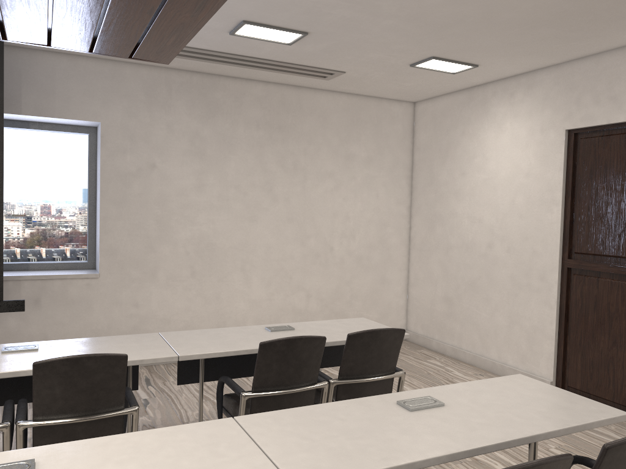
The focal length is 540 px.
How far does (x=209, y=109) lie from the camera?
5.51m

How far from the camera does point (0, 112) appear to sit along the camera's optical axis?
163 inches

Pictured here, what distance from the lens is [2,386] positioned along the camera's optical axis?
302 centimetres

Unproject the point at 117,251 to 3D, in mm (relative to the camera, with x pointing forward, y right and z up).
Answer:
(5185, -1874, -159)

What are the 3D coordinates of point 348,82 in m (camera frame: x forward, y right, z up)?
(5.67, 0.37, 1.60)

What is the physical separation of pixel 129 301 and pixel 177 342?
7.62ft

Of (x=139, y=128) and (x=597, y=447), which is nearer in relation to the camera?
(x=597, y=447)

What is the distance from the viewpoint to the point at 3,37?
2.97m

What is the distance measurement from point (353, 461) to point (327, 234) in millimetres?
4521

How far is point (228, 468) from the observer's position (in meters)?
1.65

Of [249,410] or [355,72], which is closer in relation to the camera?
[249,410]

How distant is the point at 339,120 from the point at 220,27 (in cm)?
236

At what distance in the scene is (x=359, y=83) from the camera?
5.71m

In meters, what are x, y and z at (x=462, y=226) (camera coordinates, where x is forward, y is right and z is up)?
(5.87, 1.62, 0.09)

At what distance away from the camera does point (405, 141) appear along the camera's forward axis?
6.60m

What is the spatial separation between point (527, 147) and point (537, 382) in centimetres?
306

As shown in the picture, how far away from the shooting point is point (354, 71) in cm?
523

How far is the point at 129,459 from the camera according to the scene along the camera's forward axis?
5.57ft

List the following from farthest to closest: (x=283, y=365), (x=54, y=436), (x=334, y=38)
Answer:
(x=334, y=38) > (x=283, y=365) > (x=54, y=436)

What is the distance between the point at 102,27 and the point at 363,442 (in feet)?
7.56

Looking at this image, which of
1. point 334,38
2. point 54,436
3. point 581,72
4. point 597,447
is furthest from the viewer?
point 581,72

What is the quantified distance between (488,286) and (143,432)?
4.33 metres

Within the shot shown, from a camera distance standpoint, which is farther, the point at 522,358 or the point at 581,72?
the point at 522,358
